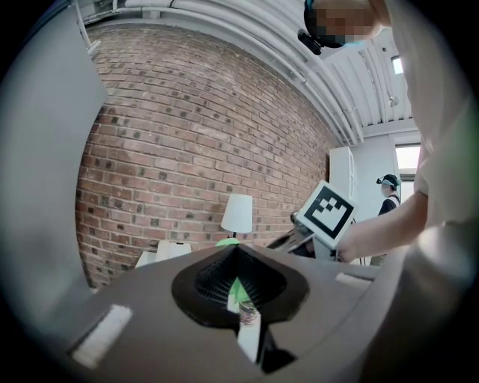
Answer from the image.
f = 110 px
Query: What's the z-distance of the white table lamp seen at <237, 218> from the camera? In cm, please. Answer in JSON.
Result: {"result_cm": 50.5}
